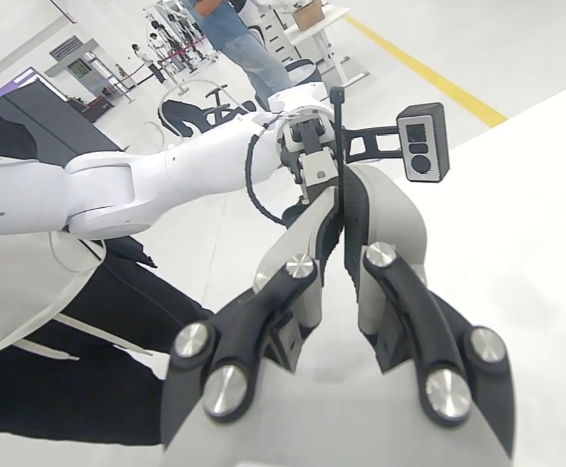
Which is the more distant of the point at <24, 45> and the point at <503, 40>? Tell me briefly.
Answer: The point at <24, 45> is deeper.
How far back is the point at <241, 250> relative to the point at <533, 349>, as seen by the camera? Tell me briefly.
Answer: About 164 centimetres.
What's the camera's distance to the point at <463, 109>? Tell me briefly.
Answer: Depth: 156 centimetres.
